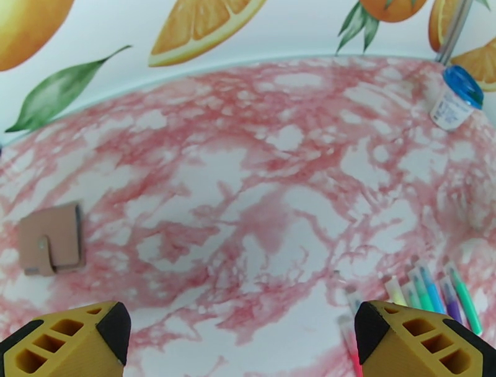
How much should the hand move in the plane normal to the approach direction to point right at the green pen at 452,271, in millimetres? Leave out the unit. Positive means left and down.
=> (-271, 118)
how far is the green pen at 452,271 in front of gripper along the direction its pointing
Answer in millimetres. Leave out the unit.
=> 106
